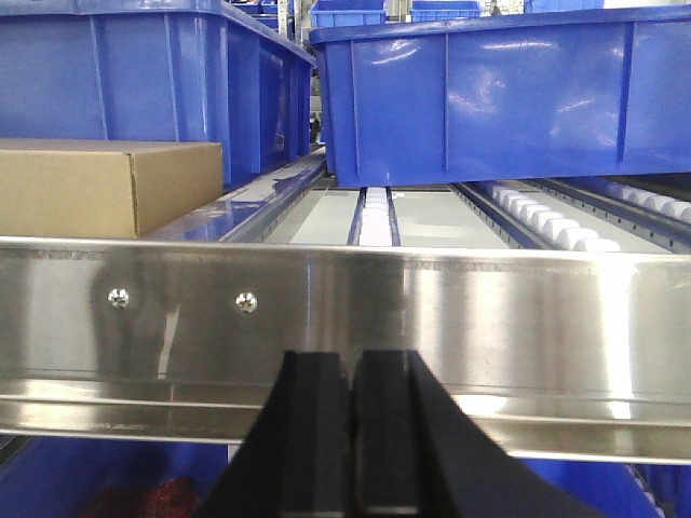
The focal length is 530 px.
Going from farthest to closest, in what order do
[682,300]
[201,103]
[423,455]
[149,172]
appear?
[201,103]
[149,172]
[682,300]
[423,455]

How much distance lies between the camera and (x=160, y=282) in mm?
240

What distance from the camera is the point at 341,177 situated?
618 mm

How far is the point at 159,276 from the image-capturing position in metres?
0.239

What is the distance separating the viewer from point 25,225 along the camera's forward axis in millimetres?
299

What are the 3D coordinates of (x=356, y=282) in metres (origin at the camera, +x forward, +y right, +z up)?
(0.235, 0.005, -0.018)

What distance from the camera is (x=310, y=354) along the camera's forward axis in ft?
0.364

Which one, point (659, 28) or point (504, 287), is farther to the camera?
point (659, 28)

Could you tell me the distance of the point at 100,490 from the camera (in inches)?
33.17

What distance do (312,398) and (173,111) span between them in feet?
1.458

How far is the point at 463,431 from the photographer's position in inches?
3.43

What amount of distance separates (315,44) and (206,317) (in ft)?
1.373

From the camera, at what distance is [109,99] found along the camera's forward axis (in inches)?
19.27

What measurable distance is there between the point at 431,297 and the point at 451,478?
160 millimetres

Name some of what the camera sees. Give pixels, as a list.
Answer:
- roller track [373,216]

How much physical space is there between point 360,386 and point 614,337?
17.8cm

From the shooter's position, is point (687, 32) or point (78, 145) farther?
point (687, 32)

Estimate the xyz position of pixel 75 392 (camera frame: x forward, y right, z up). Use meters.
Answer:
(0.253, -0.127, -0.072)
